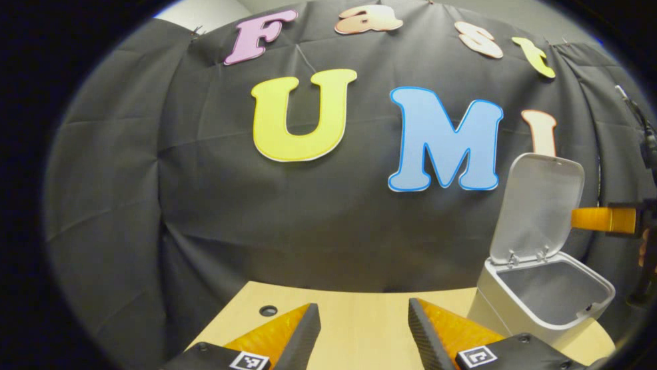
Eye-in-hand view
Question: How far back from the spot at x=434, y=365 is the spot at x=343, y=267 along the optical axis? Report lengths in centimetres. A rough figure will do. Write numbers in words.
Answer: Fifty-seven centimetres

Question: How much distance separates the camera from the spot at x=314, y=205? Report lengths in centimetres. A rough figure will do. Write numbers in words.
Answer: Sixty-three centimetres

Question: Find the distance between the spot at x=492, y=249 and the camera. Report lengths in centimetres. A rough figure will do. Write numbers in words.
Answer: Twenty-five centimetres

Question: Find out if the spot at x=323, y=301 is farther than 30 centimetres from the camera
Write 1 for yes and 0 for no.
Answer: 1

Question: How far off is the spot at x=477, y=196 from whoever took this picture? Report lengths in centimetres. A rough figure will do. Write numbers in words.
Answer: Fifty-three centimetres

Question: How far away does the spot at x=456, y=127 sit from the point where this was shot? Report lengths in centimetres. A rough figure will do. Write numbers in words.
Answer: Fifty-four centimetres

